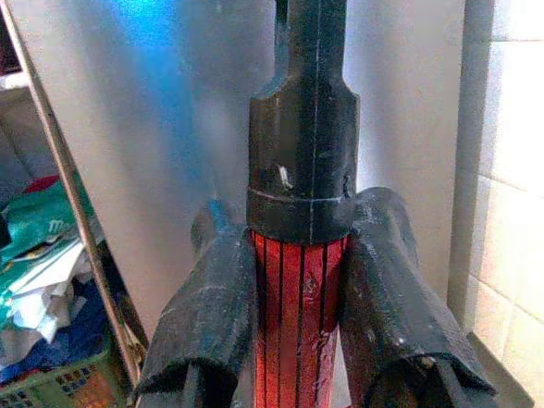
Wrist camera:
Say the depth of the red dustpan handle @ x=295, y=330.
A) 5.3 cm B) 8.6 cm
B) 8.6 cm
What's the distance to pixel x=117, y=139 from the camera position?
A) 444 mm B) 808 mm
A) 444 mm
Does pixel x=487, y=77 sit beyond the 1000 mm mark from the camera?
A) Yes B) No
B) No
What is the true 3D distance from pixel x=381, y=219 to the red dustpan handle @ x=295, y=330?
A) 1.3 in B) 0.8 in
A) 1.3 in
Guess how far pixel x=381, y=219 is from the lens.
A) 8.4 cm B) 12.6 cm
A) 8.4 cm
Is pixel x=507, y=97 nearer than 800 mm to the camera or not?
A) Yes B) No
A) Yes
